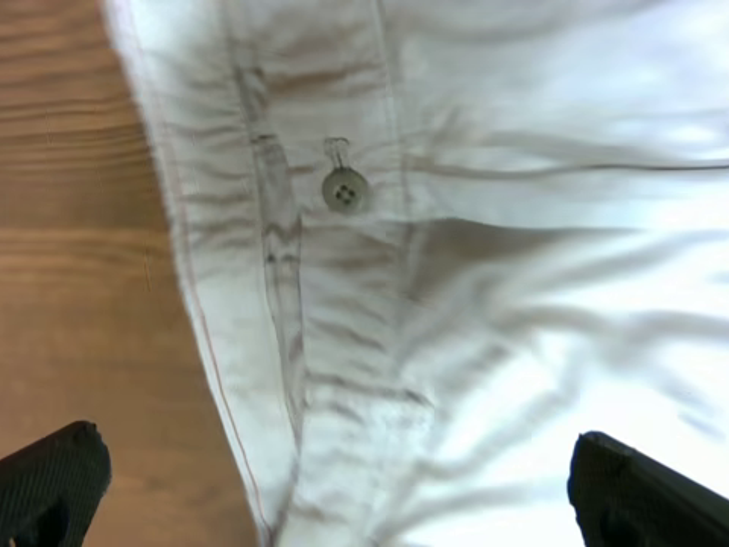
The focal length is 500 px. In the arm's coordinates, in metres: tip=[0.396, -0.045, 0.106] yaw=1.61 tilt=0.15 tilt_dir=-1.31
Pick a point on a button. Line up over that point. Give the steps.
Button: at (345, 184)
Spot straight below the gripper: (379, 231)
Offset right in the image: about -0.013 m
Offset up in the image: about 0.019 m
Image right, in the arm's axes = (cos(yaw), sin(yaw)) = (cos(1.61), sin(1.61)) = (-0.039, 0.999)
Image up, in the arm's axes = (-sin(yaw), cos(yaw)) = (-0.999, -0.039)
Move = offset right * image right + offset up * image up = -0.013 * (-0.039, 0.999) + 0.019 * (-0.999, -0.039) = (-0.018, -0.014) m
Goal = tip + move = (0.396, -0.045) + (-0.018, -0.014) = (0.378, -0.059) m
Distance to move = sqrt((-0.018)^2 + (-0.014)^2) = 0.023 m
Lined up to begin with (within 0.02 m)? 0.023 >= 0.02, so no
